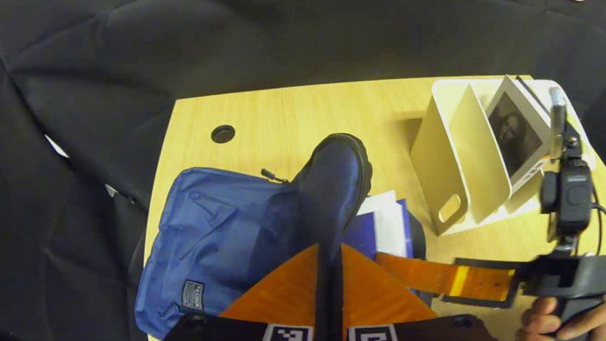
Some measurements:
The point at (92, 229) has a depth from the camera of 63 cm.
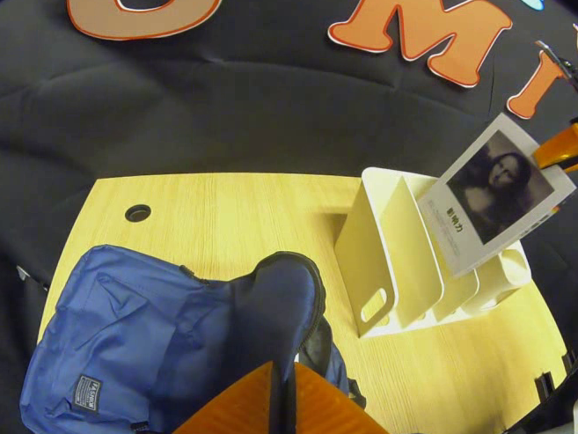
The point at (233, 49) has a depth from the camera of 40 cm.
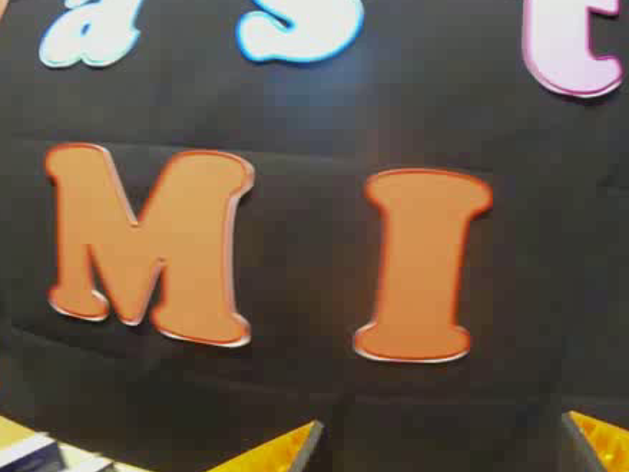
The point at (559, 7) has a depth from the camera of 52 cm.
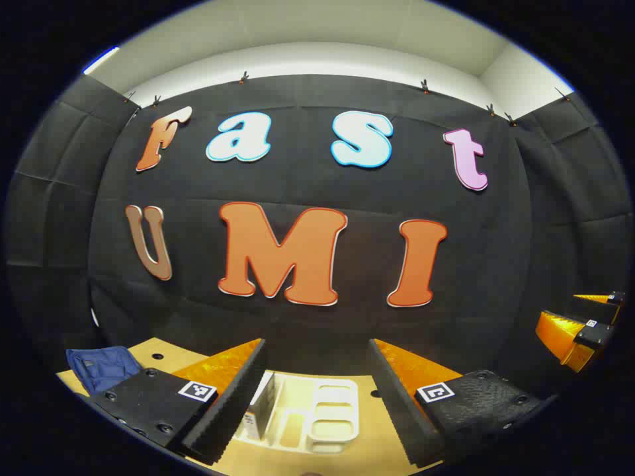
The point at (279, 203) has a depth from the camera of 64 cm.
